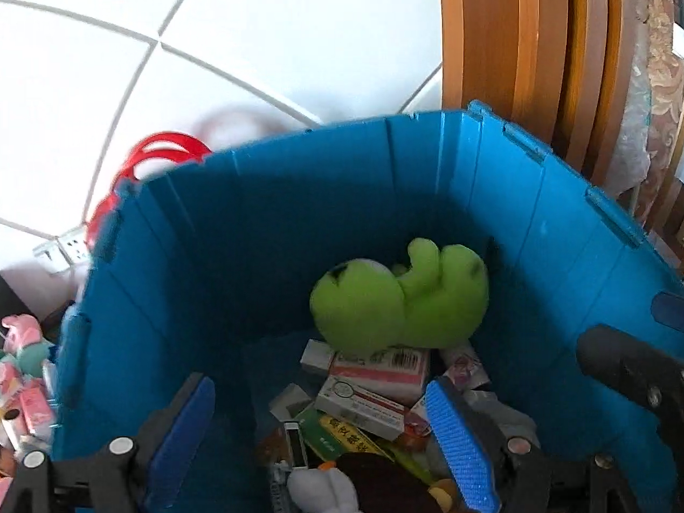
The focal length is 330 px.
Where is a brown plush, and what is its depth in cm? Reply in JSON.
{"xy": [397, 501], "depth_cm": 23.6}
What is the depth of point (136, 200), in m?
0.274
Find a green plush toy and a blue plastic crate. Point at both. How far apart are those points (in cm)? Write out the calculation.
Green plush toy: pixel (433, 302), depth: about 32.3 cm
Blue plastic crate: pixel (211, 255), depth: about 37.2 cm
Offset in the image plane: about 24.7 cm
Depth offset = 37.2 - 32.3 = 4.9 cm
Straight-line distance = sqrt(offset in the image plane^2 + depth offset^2) = sqrt(24.7^2 + 4.9^2) = 25.2 cm
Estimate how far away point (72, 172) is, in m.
0.433
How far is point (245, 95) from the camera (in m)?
0.443
